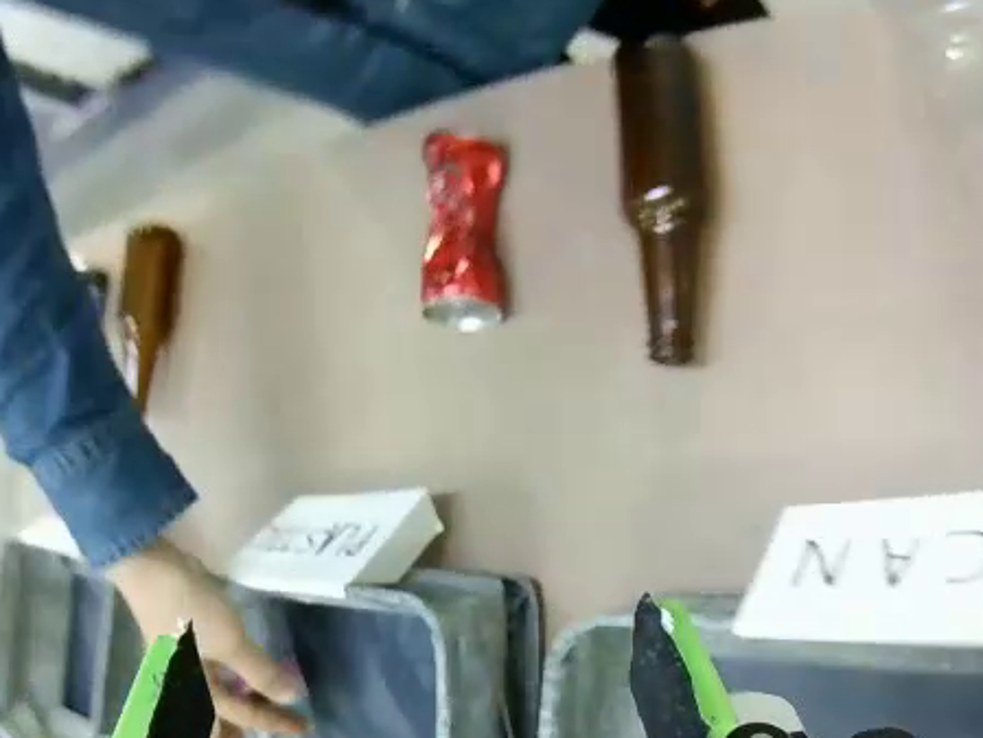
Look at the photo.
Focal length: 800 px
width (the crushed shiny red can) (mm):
43
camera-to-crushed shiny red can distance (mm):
483
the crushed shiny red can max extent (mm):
131
